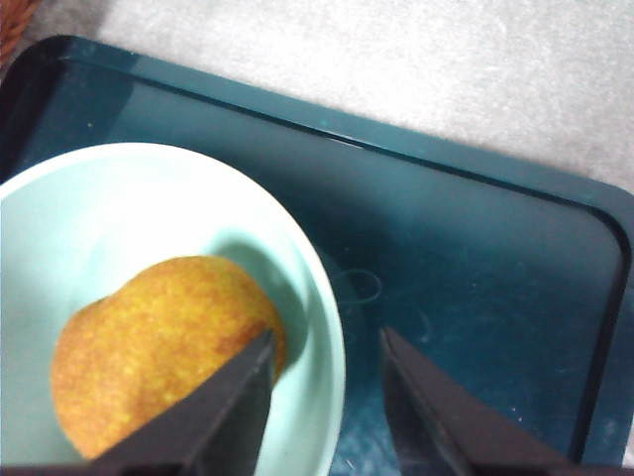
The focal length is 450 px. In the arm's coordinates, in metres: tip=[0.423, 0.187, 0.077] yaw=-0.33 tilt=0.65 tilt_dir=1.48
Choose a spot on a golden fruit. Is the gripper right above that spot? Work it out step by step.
Golden fruit: pixel (150, 347)
Spot straight below the gripper: (328, 344)
Offset right in the picture ≈ -0.044 m
Offset up in the picture ≈ -0.001 m
Picture right, in the arm's axes = (cos(yaw), sin(yaw)) = (cos(-0.33), sin(-0.33)) = (0.946, -0.324)
Picture up, in the arm's axes = (-sin(yaw), cos(yaw)) = (0.324, 0.946)
Move = offset right · picture right + offset up · picture up = -0.044 · (0.946, -0.324) + (-0.001) · (0.324, 0.946) = (-0.042, 0.013) m
Goal = tip + move = (0.423, 0.187) + (-0.042, 0.013) = (0.381, 0.200) m
Distance to move = √((-0.042)² + 0.013²) = 0.044 m
Lined up (within 0.02 m)? 0.044 ≥ 0.02, so no
